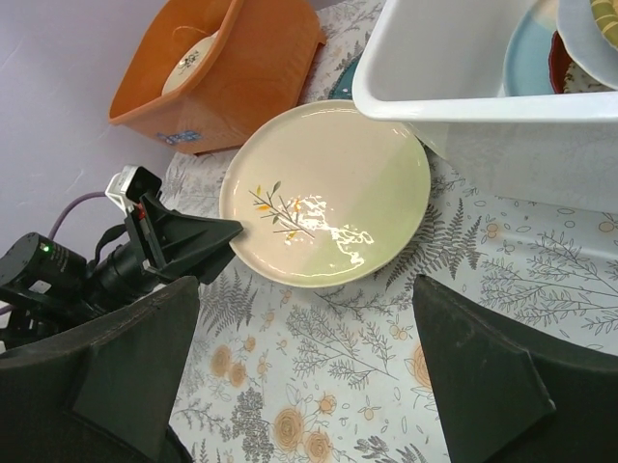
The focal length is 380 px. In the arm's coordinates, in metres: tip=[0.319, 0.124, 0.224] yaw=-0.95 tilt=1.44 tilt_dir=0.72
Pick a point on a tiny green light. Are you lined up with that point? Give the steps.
Tiny green light: pixel (44, 249)
Going straight down, the gripper lands at: (483, 368)
Error right in the image ≈ -0.292 m
Error up in the image ≈ 0.104 m
Image right, in the arm's axes = (cos(yaw), sin(yaw)) = (cos(-0.95), sin(-0.95)) = (0.582, -0.813)
Image up, in the arm's axes = (-sin(yaw), cos(yaw)) = (0.813, 0.582)
Move = error right × image right + error up × image up = -0.292 × (0.582, -0.813) + 0.104 × (0.813, 0.582) = (-0.085, 0.298) m
New position = tip + move = (0.319, 0.124) + (-0.085, 0.298) = (0.234, 0.422) m
Distance to move = √((-0.085)² + 0.298²) = 0.310 m
Lined up (within 0.02 m)? 0.310 ≥ 0.02, so no
